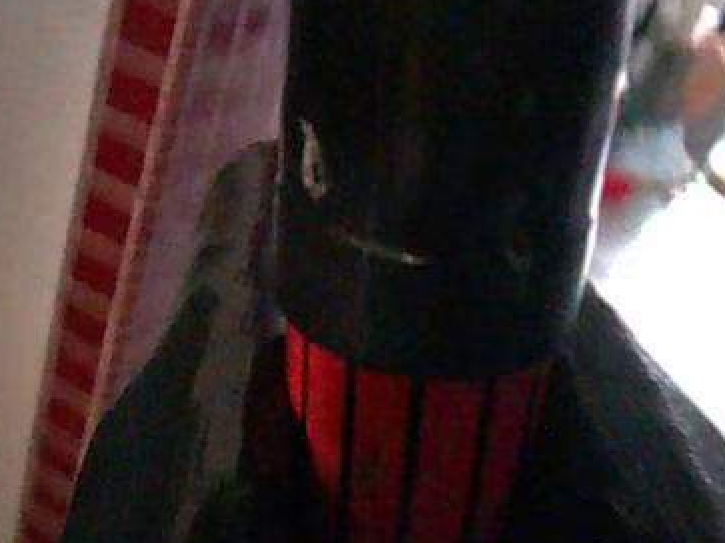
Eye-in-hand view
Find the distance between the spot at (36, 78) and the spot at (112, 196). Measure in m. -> 0.104 m.
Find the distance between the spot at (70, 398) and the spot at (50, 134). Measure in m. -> 0.220 m.
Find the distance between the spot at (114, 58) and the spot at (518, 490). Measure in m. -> 0.527 m.
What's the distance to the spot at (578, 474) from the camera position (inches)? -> 2.4 in.
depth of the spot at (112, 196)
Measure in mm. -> 574 mm.
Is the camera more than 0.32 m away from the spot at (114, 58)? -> Yes.
